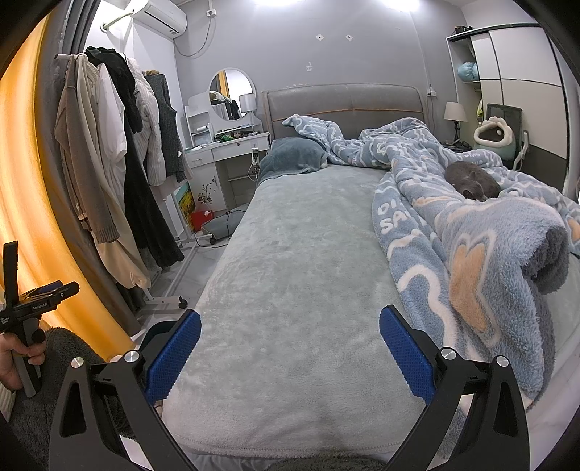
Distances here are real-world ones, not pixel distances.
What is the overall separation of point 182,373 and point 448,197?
1.817ft

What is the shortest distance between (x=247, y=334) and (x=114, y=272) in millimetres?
783

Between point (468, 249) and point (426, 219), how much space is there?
9.77 inches

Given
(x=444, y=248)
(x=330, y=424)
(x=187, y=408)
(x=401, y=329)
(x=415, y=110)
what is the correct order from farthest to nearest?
(x=415, y=110) > (x=444, y=248) > (x=187, y=408) > (x=330, y=424) > (x=401, y=329)

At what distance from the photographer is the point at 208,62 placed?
1.510 metres

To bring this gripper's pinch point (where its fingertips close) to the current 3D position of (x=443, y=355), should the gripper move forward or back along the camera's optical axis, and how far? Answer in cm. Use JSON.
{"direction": "back", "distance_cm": 6.8}

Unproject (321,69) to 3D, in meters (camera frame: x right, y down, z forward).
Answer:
(0.300, -1.623, 1.583)

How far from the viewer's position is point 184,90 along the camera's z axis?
162.6 centimetres

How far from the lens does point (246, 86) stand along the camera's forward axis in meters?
1.653

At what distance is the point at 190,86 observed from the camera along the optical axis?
5.298 feet

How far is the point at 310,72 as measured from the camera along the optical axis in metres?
1.603

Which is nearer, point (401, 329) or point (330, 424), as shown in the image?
point (401, 329)

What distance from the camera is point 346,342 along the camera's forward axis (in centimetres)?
26.4

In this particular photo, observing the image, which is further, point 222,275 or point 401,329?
point 222,275

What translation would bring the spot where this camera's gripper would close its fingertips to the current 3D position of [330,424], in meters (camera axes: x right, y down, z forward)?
(0.042, 0.151, 0.044)

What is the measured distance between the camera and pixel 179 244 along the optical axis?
1563mm

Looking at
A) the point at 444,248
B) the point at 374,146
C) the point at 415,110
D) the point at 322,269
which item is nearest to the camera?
the point at 444,248

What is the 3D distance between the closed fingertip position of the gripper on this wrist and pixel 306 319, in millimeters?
198

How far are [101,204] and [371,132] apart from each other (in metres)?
1.822

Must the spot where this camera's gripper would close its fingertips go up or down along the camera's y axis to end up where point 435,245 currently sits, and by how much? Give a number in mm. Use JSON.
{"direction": "up", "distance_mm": 34}

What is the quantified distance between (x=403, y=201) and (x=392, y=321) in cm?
50.8

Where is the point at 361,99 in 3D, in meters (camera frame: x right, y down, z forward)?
(0.640, -1.271, 1.592)

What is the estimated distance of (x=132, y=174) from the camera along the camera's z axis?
0.675 meters

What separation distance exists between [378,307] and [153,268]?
1122 millimetres

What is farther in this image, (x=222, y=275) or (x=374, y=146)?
(x=374, y=146)

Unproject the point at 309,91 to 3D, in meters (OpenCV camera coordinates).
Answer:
(0.172, -1.335, 1.611)

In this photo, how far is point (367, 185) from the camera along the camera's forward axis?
2.665 ft
